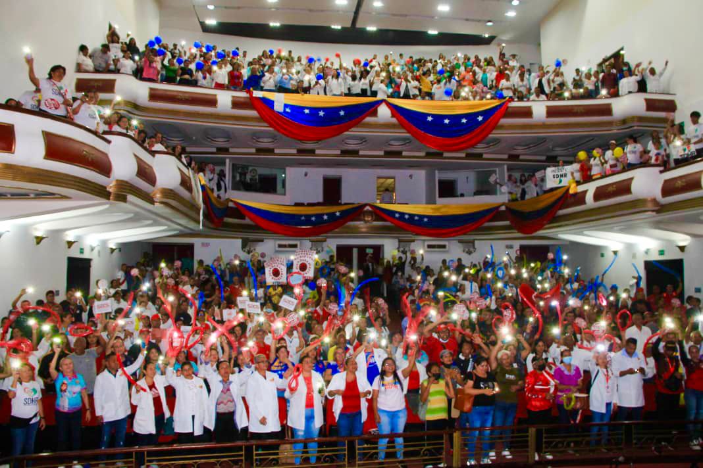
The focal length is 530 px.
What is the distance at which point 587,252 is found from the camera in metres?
18.8

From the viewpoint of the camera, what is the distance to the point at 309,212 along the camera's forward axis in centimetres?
1430

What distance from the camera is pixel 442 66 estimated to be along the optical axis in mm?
18047

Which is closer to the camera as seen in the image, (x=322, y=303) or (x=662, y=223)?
(x=322, y=303)

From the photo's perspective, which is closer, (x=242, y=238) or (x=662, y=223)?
(x=662, y=223)

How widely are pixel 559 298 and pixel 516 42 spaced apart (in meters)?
15.1

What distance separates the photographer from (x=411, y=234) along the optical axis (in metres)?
18.5

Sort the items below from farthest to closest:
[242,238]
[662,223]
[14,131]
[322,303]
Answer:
[242,238]
[662,223]
[322,303]
[14,131]

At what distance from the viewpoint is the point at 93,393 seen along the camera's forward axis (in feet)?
22.8

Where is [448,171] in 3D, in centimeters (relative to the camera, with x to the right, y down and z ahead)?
(386, -247, 2106)

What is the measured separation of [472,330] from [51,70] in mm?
7675

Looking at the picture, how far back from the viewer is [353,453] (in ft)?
22.4

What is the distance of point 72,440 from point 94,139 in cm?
391

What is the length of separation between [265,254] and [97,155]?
11.7m

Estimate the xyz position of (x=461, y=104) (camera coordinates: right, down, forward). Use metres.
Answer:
(2.84, -3.33, 13.65)

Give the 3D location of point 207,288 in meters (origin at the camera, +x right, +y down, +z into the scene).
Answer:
(-3.45, 1.31, 12.66)

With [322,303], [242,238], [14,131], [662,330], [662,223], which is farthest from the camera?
[242,238]

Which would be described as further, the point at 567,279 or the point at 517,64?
the point at 517,64

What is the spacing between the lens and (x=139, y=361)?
21.8 ft

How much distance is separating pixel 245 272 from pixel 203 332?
27.5 ft

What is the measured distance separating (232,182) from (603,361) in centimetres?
1481

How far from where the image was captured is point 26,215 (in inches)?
311

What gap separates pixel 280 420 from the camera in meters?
7.05
